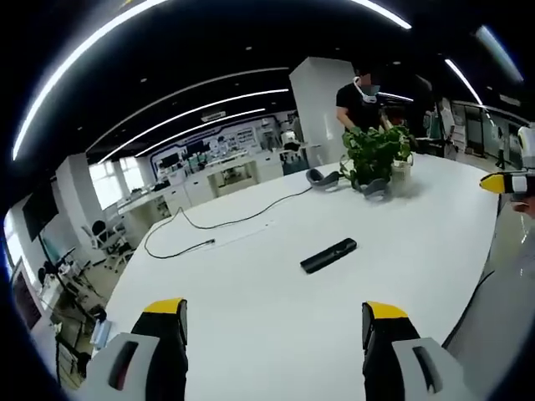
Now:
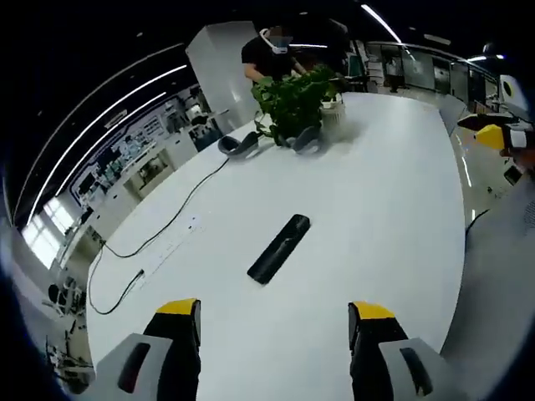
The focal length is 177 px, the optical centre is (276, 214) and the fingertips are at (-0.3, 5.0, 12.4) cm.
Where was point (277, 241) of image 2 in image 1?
[329, 251]
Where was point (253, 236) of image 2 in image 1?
[313, 244]
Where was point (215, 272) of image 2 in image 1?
[275, 258]
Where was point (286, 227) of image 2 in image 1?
[338, 244]
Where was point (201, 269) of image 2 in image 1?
[265, 253]
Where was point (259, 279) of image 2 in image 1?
[308, 269]
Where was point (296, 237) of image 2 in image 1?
[343, 252]
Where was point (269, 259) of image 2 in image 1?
[319, 259]
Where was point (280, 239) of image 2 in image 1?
[331, 250]
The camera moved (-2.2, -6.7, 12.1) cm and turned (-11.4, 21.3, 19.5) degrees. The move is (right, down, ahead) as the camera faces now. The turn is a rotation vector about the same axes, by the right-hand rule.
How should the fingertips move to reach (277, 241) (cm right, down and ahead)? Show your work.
Same point in image 1: (329, 251)
Lens distortion: small
With the camera's turn undone = (329, 251) rotated by (11.4, -21.3, -19.5) degrees = (265, 207)
Parallax in y = 207 - 241 = -34 px
Pixels from centre = 207 - 214 = -7 px
Depth = (focal length * move down - pixels from centre * move ahead) / parallax = (177 * (-6.7) - (-7) * 12.1) / (-34) = (-1185.9 - (-84.7)) / (-34) = -1101.2 / (-34) = 32.4 cm
Right of the camera = (x - centre x) * depth / focal length = (277 - 276) * 32.4 / 177 = 0.2 cm
Down from the camera = (y - centre y) * depth / focal length = (241 - 214) * 32.4 / 177 = 4.9 cm
From the fingertips = (right, down, depth) - fingertips = (0.2, 4.9, 32.4) - (-0.3, 5.0, 12.4) = (0.5, -0.1, 20.0) cm
Between the fingers? no
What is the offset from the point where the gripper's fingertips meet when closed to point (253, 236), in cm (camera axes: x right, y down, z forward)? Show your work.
Same point in image 1: (313, 244)
Lens distortion: small
With the camera's turn undone = (313, 244) rotated by (11.4, -21.3, -19.5) degrees = (249, 206)
Parallax in y = 206 - 236 = -30 px
Pixels from centre = 206 - 214 = -8 px
Depth = (focal length * move down - pixels from centre * move ahead) / parallax = (177 * (-6.7) - (-8) * 12.1) / (-30) = (-1185.9 - (-96.8)) / (-30) = -1089.1 / (-30) = 36.3 cm
Right of the camera = (x - centre x) * depth / focal length = (253 - 276) * 36.3 / 177 = -4.7 cm
Down from the camera = (y - centre y) * depth / focal length = (236 - 214) * 36.3 / 177 = 4.5 cm
From the fingertips = (right, down, depth) - fingertips = (-4.7, 4.5, 36.3) - (-0.3, 5.0, 12.4) = (-4.4, -0.5, 23.9) cm
Between the fingers? no
